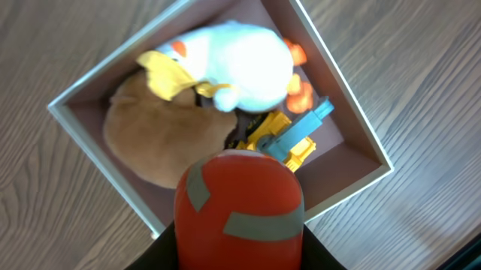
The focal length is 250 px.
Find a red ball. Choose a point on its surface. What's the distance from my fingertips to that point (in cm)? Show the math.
Where the fingertips would meet: at (239, 222), depth ~ 9.5 cm
Red ball: at (239, 213), depth ~ 6.5 cm
Forward = object depth - fingertip depth = 6.5 - 9.5 = -3.0 cm
Right of the fingertips ~ 0.0 cm
Down from the fingertips ~ -1.3 cm
Total distance = sqrt(forward**2 + right**2 + down**2) = sqrt((-3.0)**2 + 0.0**2 + (-1.3)**2) = 3.3 cm
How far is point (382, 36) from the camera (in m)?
0.250
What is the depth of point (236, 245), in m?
0.063
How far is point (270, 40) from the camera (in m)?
0.191
